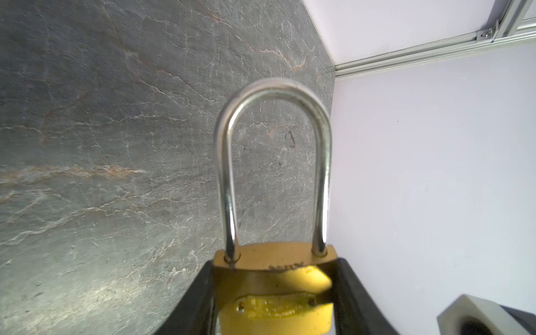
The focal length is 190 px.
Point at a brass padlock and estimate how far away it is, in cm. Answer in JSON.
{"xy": [272, 284], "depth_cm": 7.4}
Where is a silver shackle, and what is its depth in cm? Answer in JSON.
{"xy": [283, 88], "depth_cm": 6.9}
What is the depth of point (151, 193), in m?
0.195
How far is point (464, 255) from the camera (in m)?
0.451
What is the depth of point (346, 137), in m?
0.637
